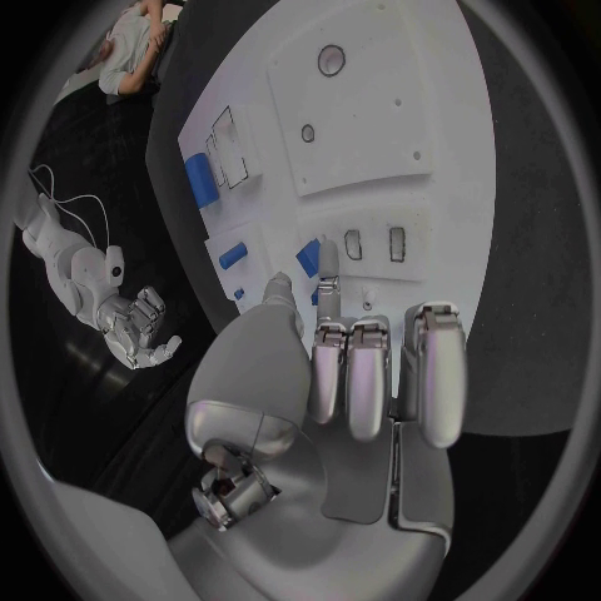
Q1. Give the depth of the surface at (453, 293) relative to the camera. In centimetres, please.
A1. Approximately 11.2 cm

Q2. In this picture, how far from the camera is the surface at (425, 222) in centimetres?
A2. Approximately 10.0 cm

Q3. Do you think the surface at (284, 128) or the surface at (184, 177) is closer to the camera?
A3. The surface at (284, 128)

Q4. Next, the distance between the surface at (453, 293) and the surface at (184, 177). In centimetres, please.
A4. Approximately 43.2 cm

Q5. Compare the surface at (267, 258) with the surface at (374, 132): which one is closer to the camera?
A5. The surface at (374, 132)

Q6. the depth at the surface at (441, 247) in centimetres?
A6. Approximately 10.4 cm

